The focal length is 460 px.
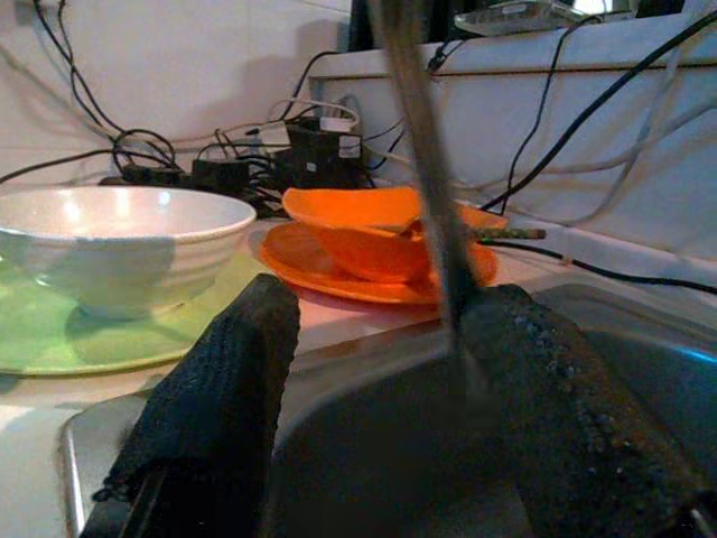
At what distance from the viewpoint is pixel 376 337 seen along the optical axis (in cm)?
28.9

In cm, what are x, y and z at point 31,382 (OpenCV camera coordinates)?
(-16.3, 5.8, 22.2)

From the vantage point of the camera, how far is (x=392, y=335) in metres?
0.29

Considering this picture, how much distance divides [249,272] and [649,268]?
34.9 centimetres

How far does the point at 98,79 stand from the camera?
65.0cm

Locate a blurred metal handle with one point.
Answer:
[417,124]

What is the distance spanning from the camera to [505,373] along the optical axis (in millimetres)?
79

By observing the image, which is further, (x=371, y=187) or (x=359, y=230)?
(x=371, y=187)

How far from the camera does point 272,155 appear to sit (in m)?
0.70

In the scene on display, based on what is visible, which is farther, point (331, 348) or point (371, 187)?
point (371, 187)

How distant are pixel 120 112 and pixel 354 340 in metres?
0.60

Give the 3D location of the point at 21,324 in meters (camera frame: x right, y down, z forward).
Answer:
(-0.203, 0.035, 0.268)

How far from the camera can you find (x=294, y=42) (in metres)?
0.81

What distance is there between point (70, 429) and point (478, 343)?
0.600 feet

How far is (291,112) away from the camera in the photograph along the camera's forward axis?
2.552 feet

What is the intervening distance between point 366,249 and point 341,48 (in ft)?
2.20

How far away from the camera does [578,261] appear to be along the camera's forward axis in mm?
440

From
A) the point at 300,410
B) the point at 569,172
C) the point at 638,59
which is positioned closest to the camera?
the point at 300,410
